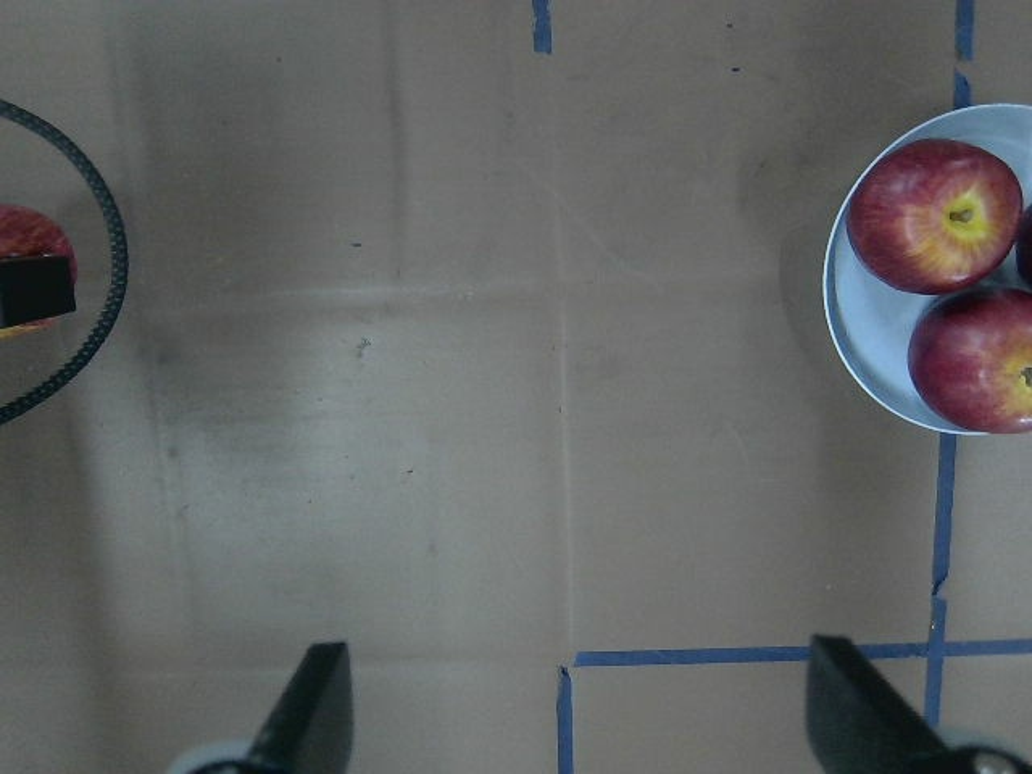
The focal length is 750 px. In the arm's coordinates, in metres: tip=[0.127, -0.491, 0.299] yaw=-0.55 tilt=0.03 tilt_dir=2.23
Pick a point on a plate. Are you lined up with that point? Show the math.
Plate: at (847, 315)
Spot straight below the gripper: (555, 437)
Error right in the image ≈ 0.168 m
Error up in the image ≈ 0.070 m
Image right, in the arm's axes = (cos(yaw), sin(yaw)) = (cos(-0.55), sin(-0.55)) = (0.853, -0.523)
Image up, in the arm's axes = (-sin(yaw), cos(yaw)) = (0.523, 0.853)
Move = error right × image right + error up × image up = 0.168 × (0.853, -0.523) + 0.070 × (0.523, 0.853) = (0.180, -0.028) m
New position = tip + move = (0.127, -0.491) + (0.180, -0.028) = (0.307, -0.519) m
Distance to move = √(0.180² + (-0.028)²) = 0.182 m
Lined up (within 0.02 m)? 0.182 ≥ 0.02, so no
